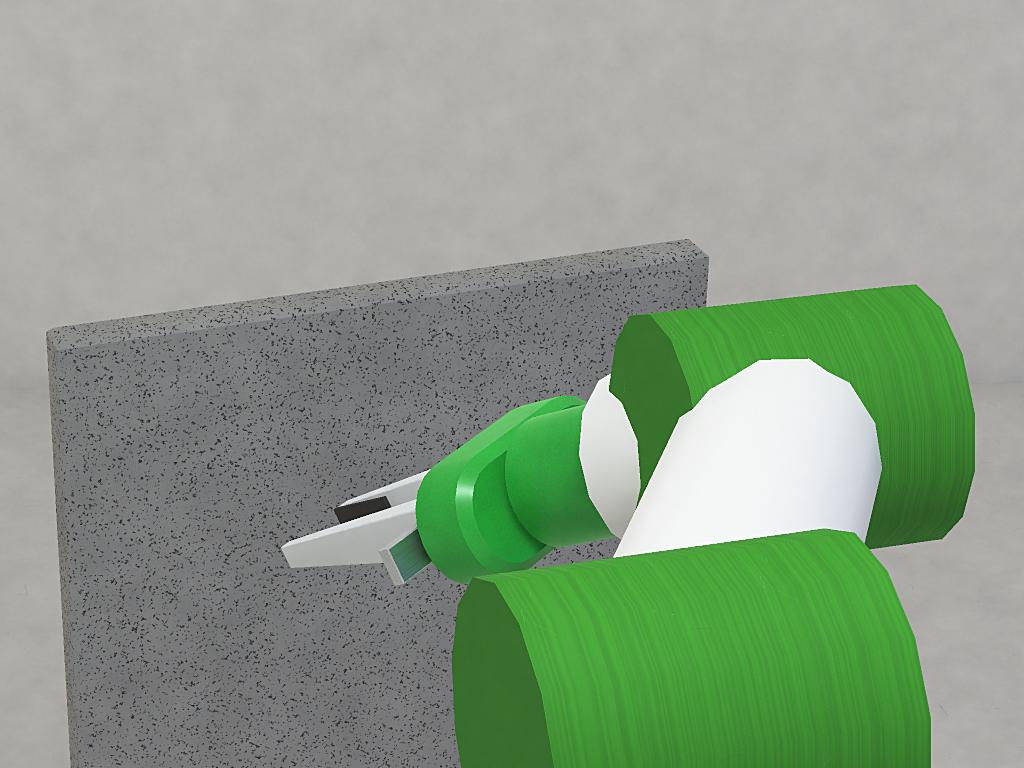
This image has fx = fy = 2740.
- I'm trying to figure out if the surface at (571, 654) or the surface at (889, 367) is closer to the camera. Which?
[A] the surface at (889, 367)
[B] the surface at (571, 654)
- [B]
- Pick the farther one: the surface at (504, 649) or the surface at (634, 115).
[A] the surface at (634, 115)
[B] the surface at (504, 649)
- [A]
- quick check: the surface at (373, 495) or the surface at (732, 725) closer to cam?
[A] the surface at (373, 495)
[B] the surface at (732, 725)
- [B]
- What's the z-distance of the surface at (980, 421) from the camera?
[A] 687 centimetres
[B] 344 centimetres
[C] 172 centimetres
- [B]
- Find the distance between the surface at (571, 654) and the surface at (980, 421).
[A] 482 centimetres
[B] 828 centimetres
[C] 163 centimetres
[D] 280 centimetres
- [D]
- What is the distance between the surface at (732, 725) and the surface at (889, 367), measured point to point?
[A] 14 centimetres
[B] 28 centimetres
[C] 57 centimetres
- [B]
